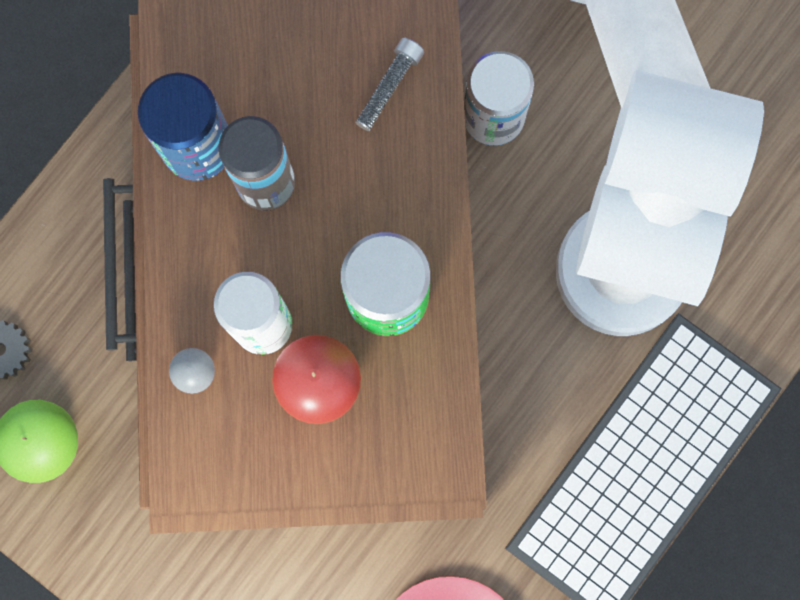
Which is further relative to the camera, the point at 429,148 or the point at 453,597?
the point at 453,597

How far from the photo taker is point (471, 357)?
4.255 ft

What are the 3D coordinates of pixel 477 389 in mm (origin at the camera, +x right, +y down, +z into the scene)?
(69, 80, 1293)

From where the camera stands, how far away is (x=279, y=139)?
1.193m

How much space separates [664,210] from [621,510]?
352 millimetres

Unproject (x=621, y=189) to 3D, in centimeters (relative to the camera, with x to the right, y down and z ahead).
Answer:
(19.6, -9.8, 128.1)

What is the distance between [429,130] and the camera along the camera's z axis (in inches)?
52.30

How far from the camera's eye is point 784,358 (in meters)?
1.500

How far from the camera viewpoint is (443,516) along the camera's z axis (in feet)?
4.185

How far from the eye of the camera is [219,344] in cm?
130.1

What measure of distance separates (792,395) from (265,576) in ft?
3.721

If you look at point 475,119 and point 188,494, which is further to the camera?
point 475,119

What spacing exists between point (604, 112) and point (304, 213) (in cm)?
39.6

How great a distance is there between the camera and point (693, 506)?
1465 mm

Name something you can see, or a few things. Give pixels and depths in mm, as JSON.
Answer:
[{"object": "ball", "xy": [191, 370], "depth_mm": 1258}, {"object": "bolt", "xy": [390, 81], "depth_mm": 1317}]

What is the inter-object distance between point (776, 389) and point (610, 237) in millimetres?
323

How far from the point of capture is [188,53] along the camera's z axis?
1.342m
